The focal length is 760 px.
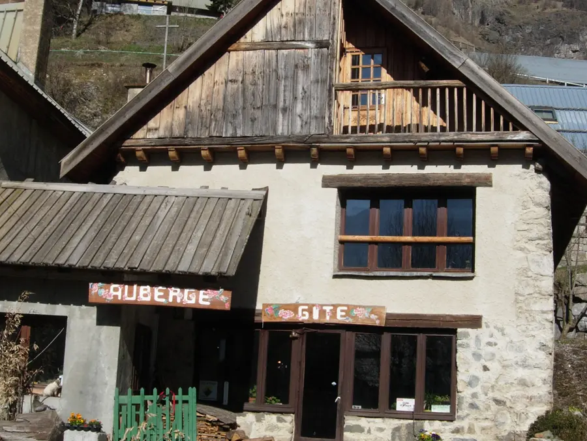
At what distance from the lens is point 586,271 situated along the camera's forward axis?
23.6m

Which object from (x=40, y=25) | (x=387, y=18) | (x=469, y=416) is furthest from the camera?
(x=40, y=25)

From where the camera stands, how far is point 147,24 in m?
55.8

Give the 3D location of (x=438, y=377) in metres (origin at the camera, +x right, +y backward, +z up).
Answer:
(2.42, -12.71, -2.62)

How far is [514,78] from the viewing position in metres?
50.2

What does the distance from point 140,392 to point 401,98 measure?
6.78 meters

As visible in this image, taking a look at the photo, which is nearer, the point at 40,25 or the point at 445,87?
the point at 445,87

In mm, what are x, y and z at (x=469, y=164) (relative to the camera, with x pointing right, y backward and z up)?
(3078, -13281, 978)

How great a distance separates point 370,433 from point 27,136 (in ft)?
30.8

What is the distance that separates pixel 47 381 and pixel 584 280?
16.8 metres

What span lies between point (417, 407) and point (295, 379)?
2.11m

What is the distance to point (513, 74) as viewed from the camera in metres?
50.2

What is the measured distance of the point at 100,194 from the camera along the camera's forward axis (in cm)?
1373

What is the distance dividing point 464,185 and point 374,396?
3.91 m

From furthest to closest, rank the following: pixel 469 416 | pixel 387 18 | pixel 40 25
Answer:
1. pixel 40 25
2. pixel 387 18
3. pixel 469 416

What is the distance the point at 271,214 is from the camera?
1376 cm

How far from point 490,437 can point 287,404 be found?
3.40 meters

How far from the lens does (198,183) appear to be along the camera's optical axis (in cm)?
1436

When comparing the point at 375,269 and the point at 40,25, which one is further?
the point at 40,25

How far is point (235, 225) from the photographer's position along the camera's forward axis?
499 inches

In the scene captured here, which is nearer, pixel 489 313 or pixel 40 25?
pixel 489 313

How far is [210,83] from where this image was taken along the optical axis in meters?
14.4

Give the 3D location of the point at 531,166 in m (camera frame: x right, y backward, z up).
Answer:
(4.08, -13.07, 0.93)
